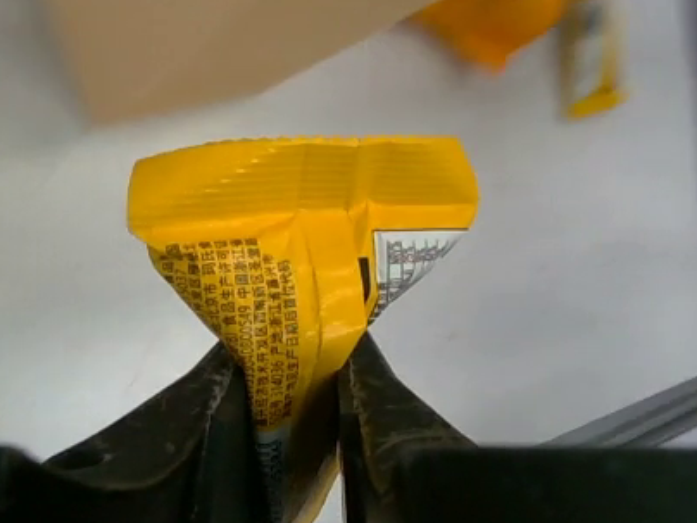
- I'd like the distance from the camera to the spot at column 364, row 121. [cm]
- around 44.0 centimeters
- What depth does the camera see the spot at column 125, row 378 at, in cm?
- around 36.7 centimeters
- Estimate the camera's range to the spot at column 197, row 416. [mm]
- around 90 millimeters
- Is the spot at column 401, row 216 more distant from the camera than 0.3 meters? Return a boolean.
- false
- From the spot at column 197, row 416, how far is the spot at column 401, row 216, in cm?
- around 4.8 centimeters
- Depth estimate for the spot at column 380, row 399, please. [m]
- around 0.098 meters
